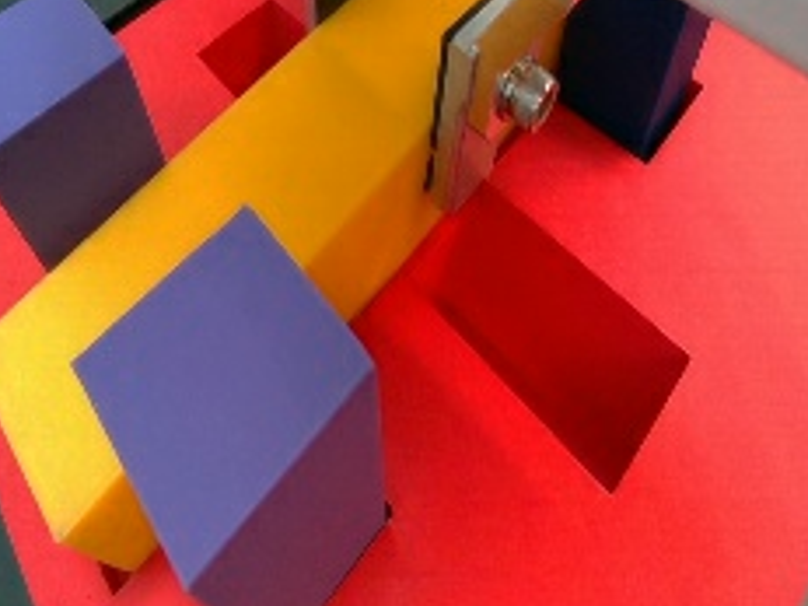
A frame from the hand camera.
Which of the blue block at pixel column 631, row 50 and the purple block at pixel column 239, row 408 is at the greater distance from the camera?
blue block
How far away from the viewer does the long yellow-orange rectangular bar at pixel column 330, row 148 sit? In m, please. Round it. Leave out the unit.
0.12
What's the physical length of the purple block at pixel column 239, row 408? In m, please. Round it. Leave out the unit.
0.05
